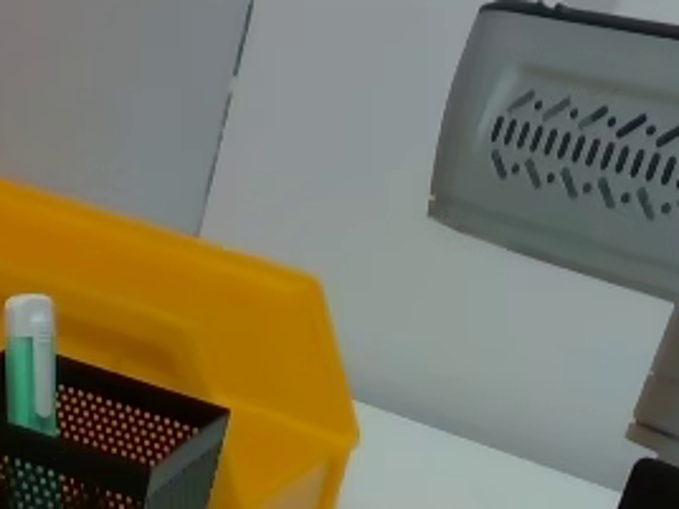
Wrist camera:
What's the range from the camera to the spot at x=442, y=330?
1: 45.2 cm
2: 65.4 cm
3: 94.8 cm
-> 3: 94.8 cm
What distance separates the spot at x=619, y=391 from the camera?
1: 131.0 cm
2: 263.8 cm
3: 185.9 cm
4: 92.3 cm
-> 4: 92.3 cm
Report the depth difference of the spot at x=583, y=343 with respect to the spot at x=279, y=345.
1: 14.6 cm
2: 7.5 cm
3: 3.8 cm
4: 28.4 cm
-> 4: 28.4 cm
